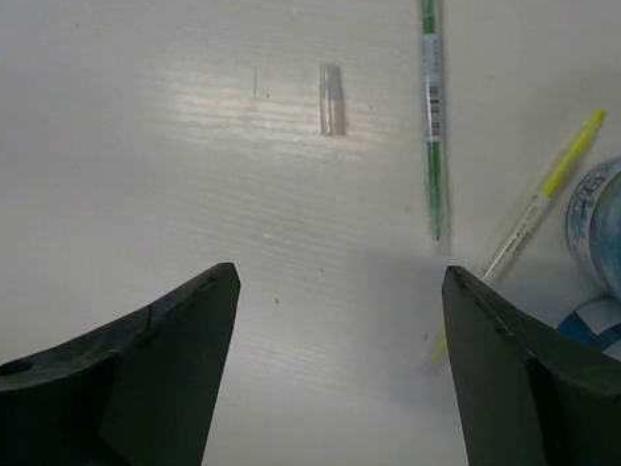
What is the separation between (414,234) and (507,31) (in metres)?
0.10

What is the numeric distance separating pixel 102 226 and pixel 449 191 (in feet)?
0.59

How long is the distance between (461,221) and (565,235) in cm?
4.8

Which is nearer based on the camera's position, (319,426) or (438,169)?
(438,169)

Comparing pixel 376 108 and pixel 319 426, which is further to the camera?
pixel 319 426

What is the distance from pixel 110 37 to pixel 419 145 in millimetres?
168

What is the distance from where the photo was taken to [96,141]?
28.1 cm

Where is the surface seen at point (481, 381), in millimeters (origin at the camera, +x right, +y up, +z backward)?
(34, -30, -103)

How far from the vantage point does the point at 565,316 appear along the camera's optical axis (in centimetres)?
23.2

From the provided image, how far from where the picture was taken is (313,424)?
0.881ft

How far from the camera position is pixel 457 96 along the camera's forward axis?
0.762ft

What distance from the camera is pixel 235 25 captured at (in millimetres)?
255

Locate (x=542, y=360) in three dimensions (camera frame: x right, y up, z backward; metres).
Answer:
(0.036, -0.020, -0.078)

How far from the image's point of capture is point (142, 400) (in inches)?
3.64

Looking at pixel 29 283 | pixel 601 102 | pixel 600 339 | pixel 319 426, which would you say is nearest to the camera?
pixel 600 339

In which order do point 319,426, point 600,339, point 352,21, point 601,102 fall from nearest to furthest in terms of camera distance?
point 600,339 → point 601,102 → point 352,21 → point 319,426

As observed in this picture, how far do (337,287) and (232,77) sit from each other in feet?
0.38

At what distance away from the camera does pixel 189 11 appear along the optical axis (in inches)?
10.24

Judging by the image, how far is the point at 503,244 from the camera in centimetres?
23.3

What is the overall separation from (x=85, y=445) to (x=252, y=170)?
0.20 m

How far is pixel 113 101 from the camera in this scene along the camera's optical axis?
27.6 centimetres

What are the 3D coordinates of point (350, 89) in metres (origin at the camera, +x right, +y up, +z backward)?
(0.019, 0.068, -0.244)
